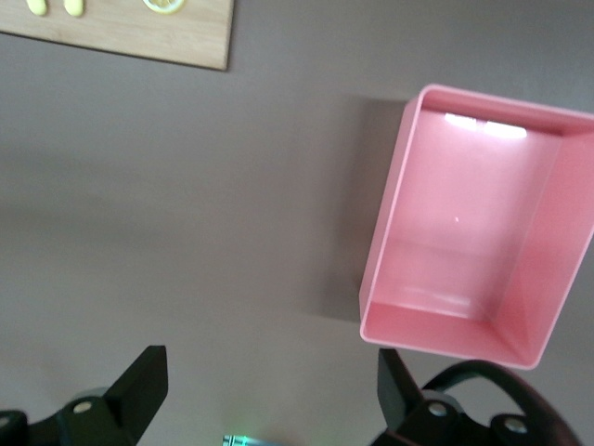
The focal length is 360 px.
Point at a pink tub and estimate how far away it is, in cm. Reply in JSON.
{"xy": [484, 234], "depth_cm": 52.4}
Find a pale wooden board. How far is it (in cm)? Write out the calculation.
Pixel: (190, 36)
Opposite edges: (19, 34), (229, 34)
Apparent span = 229 - 19 = 210 px
Physical span ≈ 27.8 cm
Distance = focal length · physical span / apparent span = 360 · 27.8 / 210 = 47.7 cm
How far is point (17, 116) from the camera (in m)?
0.507
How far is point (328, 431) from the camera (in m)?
0.632
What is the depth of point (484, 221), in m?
0.519
